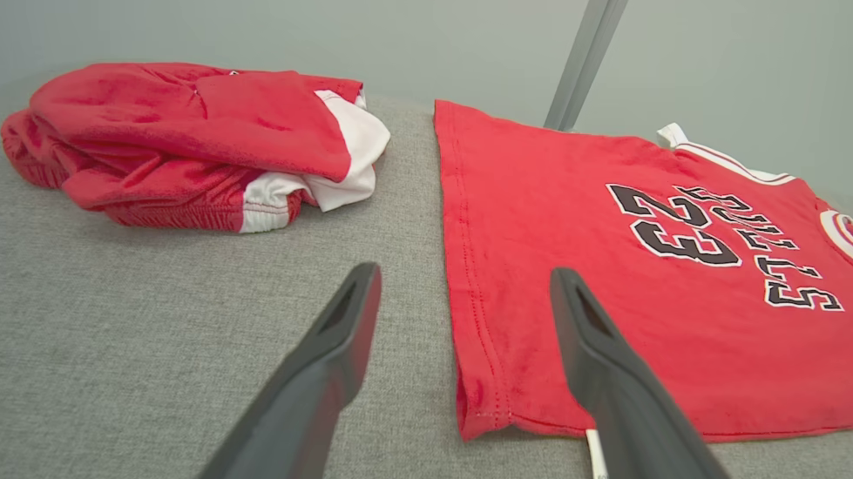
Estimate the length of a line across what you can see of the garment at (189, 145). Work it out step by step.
Real size ≈ 19.6 cm
Edge pixels: (1, 133), (376, 158)
Apparent size = √((376 - 1)² + (158 - 133)²) = 376 px
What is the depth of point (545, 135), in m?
0.399
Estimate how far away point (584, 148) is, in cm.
39.0
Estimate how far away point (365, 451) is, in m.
0.160
